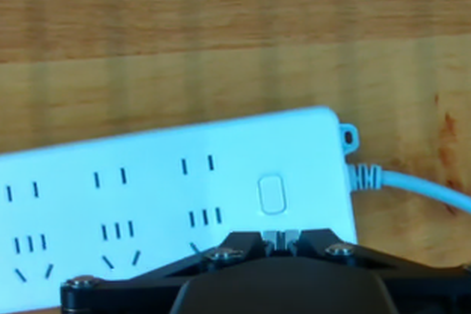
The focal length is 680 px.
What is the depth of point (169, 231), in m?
0.323
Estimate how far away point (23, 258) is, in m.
0.324
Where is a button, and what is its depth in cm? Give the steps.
Position in the image: (272, 184)
Opposite edges: (270, 177), (275, 213)
Size in the image = √((275 - 270)² + (213 - 177)²) = 36 px
Physical size ≈ 1.7 cm
Depth = focal length · physical size / size in the image = 680 · 1.7 / 36 = 32.1 cm
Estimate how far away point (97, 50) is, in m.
0.353
